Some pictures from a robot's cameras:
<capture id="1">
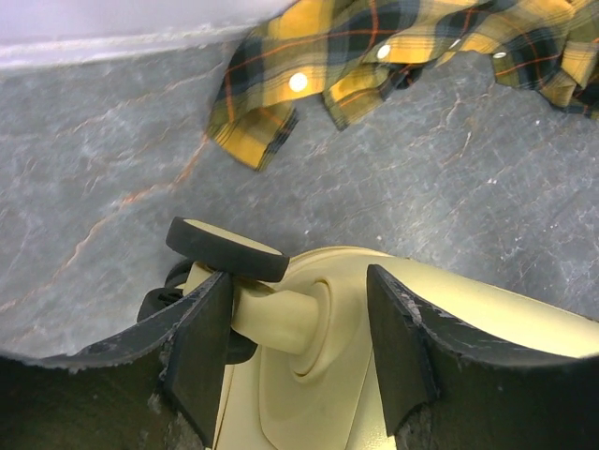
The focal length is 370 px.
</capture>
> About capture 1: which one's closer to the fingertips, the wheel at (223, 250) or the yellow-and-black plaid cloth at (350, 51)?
The wheel.
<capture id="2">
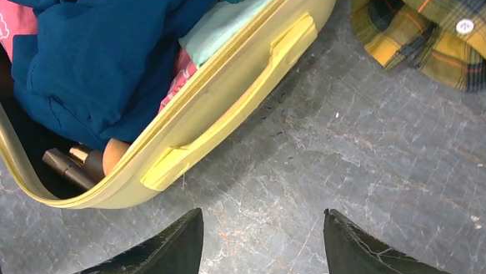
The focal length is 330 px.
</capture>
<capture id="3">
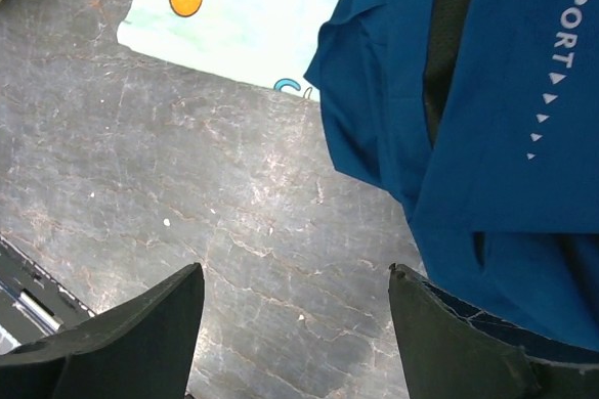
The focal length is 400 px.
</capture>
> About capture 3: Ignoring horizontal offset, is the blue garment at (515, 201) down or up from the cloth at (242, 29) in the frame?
Down.
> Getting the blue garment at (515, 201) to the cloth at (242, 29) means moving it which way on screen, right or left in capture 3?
Left.
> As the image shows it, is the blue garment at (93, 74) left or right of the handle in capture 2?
Left.
